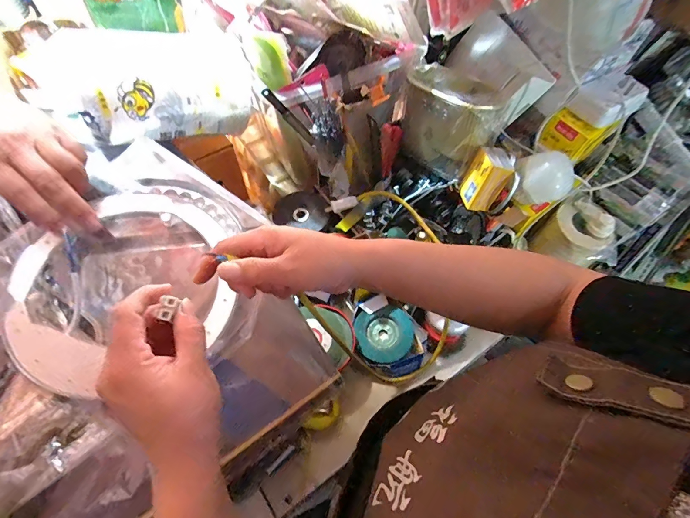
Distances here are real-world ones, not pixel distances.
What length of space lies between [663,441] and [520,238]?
0.51 m

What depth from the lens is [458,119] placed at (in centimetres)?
51.9

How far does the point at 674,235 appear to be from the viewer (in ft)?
2.61

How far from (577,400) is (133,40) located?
592mm

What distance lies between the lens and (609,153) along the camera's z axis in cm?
61.5

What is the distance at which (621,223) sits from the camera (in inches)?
24.67

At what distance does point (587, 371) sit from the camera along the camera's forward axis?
0.754 feet

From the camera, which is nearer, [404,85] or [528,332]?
[528,332]

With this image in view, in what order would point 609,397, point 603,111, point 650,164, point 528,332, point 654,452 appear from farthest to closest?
point 650,164
point 603,111
point 528,332
point 609,397
point 654,452

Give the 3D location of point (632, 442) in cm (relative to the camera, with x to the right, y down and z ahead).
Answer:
(15.4, 9.8, 18.6)

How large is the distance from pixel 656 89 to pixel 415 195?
0.52 meters

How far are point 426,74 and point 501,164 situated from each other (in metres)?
0.21

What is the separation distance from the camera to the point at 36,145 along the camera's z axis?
13.40 inches

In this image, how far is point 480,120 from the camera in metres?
0.50

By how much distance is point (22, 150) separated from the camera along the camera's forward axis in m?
0.34

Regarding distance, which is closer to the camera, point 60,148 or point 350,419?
point 60,148

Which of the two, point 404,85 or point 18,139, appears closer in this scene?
point 18,139

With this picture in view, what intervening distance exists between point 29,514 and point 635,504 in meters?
0.41

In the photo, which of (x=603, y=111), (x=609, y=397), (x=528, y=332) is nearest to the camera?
(x=609, y=397)

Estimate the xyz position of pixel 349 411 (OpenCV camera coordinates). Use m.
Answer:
(0.007, 0.247, 0.563)

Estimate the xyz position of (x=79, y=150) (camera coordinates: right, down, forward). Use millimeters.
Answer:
(-282, -116, 369)

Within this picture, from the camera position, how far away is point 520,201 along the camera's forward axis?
59.1cm

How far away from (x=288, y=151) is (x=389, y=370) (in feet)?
1.36
